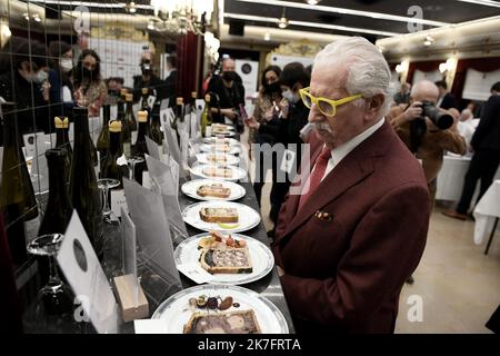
the white place card at <88, 277> end-to-end length = 19.5 centimeters
physical length of the yellow framed eyeglasses at <325, 101> = 14.5 centimeters
the white plate at <239, 295> distance to camera = 86.6 centimeters
dist the person wearing face mask at <287, 128> to the yellow framed eyeglasses at <325, 101> = 156.3 centimeters
longest side of the wine bottle at <86, 181> = 33.9 centimeters
length (the white plate at <239, 295>) = 22.5 centimeters
the white plate at <239, 295> ↔ the white place card at <88, 277> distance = 31.2 centimeters
